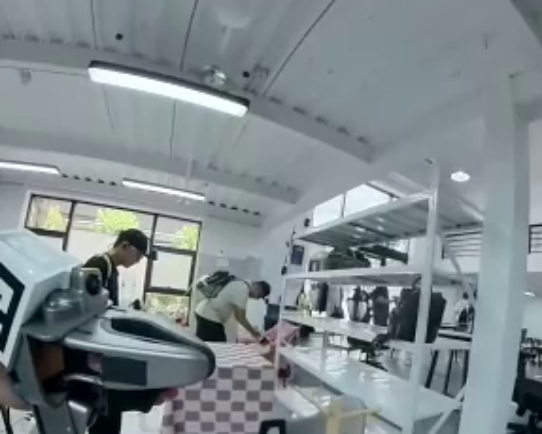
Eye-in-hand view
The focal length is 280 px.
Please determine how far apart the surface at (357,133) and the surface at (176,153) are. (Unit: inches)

94.0 in

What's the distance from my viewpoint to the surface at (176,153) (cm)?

403.9 cm

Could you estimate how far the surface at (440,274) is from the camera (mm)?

1335 mm

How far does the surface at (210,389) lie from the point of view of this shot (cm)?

147.6 cm

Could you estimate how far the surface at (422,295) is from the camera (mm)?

1210 mm

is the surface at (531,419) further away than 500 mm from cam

yes

